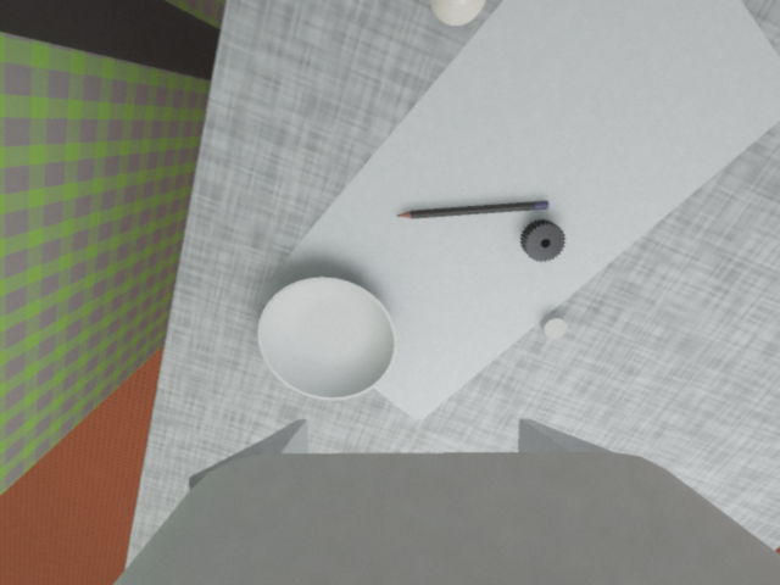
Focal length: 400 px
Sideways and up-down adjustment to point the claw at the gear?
Jog 136 millimeters right and 67 millimeters up.
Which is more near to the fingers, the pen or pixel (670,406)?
That would be the pen.
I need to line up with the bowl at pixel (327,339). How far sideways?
Just about 64 millimeters left.
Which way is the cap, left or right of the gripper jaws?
The answer is right.
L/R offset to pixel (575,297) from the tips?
Around 177 millimeters right.
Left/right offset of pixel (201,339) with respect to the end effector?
Approximately 195 millimeters left.
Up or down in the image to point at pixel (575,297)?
Up, in the camera frame.
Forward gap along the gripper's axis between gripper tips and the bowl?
Looks like 285 millimeters.
